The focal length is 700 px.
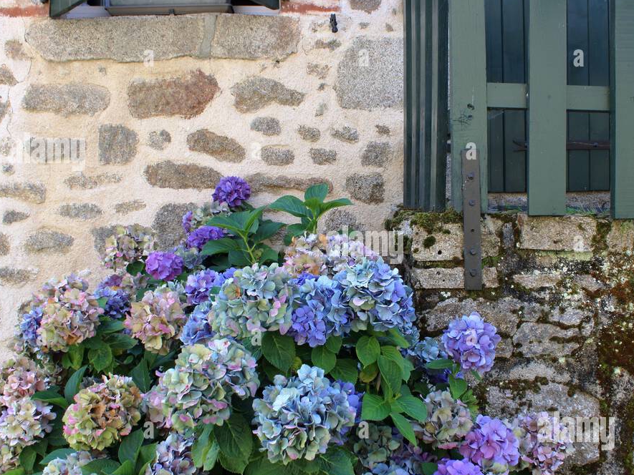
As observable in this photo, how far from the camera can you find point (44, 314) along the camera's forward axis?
216cm

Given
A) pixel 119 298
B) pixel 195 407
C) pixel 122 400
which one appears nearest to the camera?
pixel 195 407

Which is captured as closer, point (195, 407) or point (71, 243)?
point (195, 407)

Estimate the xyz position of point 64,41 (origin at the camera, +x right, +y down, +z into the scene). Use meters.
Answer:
(-1.07, -0.83, 3.12)

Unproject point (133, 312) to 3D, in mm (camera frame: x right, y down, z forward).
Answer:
(-529, 220, 2057)

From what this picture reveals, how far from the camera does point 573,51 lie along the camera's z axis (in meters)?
3.11

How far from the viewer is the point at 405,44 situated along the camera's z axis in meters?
2.99

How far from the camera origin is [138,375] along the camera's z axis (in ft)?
6.87

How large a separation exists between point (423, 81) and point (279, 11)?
83cm

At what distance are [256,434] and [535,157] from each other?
1247mm

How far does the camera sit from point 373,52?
3.13 meters

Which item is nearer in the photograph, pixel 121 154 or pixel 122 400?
pixel 122 400

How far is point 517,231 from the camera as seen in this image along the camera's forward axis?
218 cm

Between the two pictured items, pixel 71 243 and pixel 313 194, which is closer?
pixel 313 194

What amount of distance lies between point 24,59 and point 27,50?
1.5 inches

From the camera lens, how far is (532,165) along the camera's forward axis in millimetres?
2187

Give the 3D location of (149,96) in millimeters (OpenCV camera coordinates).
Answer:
(-715, -601, 3102)

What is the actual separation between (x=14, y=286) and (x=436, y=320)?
6.14 ft

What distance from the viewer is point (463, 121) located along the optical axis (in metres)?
2.18

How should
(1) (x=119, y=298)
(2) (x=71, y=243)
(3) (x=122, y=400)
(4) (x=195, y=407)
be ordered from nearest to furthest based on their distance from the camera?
(4) (x=195, y=407) < (3) (x=122, y=400) < (1) (x=119, y=298) < (2) (x=71, y=243)

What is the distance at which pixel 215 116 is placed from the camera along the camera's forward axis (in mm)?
3100

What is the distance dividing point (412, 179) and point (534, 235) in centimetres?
79

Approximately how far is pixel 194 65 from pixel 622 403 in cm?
218
